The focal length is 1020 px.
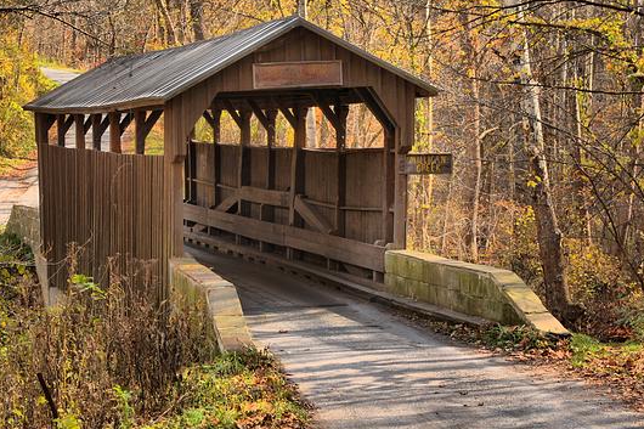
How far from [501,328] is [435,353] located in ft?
3.20

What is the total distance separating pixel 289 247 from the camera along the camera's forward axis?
1668cm

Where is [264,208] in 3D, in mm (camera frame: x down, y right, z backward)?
(-109, -1027, -18141)

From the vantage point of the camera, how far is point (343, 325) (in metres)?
12.4

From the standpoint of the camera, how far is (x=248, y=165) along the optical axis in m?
18.9

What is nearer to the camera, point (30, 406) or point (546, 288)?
point (30, 406)

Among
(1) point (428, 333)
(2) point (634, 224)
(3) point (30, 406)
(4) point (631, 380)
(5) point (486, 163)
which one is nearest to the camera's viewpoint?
(3) point (30, 406)

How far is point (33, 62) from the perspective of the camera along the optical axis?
125 ft

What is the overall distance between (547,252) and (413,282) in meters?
1.95

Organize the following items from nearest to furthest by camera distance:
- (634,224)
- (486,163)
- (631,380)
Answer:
(631,380), (634,224), (486,163)

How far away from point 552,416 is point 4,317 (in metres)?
6.31

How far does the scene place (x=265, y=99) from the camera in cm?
1830

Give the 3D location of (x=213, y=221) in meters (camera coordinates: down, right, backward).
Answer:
(0.14, -2.13, -19.96)

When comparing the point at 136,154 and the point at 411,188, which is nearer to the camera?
the point at 136,154

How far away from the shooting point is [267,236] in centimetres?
1755

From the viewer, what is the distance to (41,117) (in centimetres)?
1913

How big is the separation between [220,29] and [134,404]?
26.7 metres

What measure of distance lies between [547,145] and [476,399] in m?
9.23

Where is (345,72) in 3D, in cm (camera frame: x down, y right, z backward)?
(-187, 31, -1339)

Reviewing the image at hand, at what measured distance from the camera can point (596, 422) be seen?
8117 millimetres

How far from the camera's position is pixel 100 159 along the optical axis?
1493 centimetres

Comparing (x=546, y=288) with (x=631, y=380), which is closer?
(x=631, y=380)

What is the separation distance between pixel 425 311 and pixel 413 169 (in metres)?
2.17
